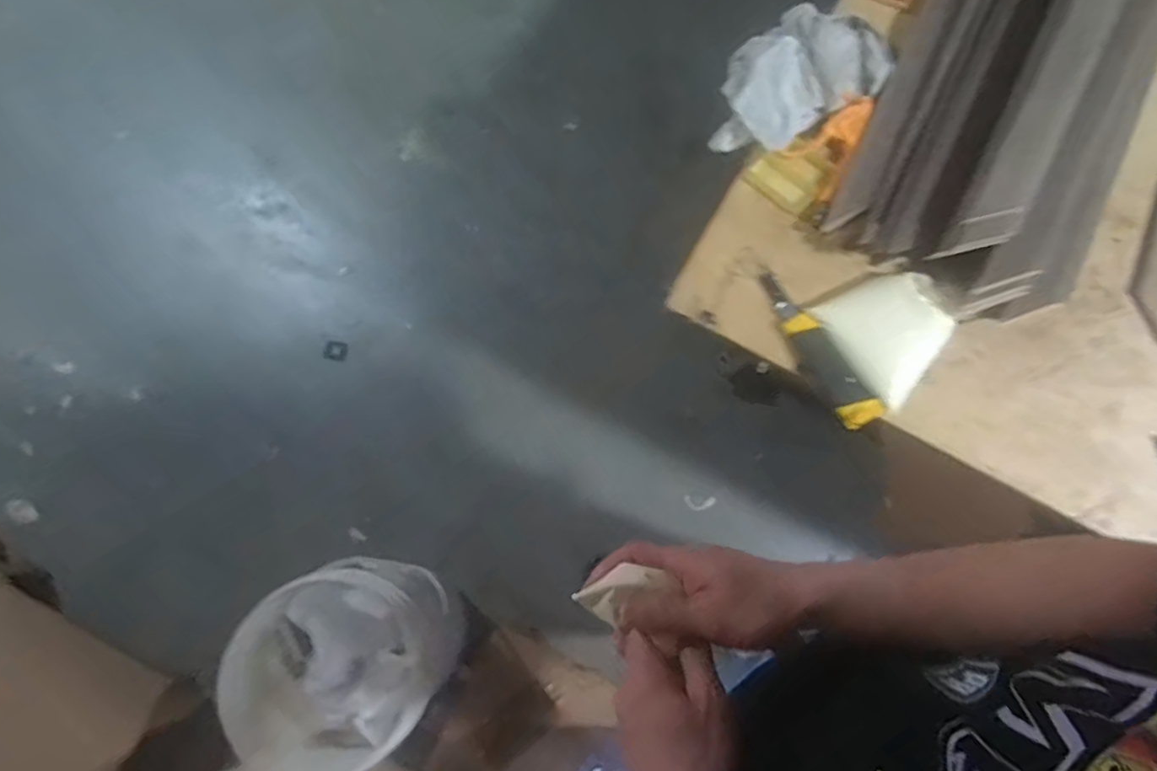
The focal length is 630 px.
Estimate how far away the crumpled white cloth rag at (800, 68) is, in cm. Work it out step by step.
Edge pixels: (708, 143), (886, 39)
Actual size across the line of sight ≈ 22.8 cm
Size in pixels = √((886 - 708)² + (143 - 39)²) = 206 px
Distance from the camera = focal length × actual size / size in pixels = 630 × 22.8 / 206 = 69.7 cm
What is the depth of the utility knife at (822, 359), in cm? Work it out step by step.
Edge pixels: (757, 276), (873, 421)
Actual size across the line of sight ≈ 18.6 cm
Size in pixels = √((873 - 757)² + (421 - 276)²) = 186 px
Distance from the camera = focal length × actual size / size in pixels = 630 × 18.6 / 186 = 63.0 cm
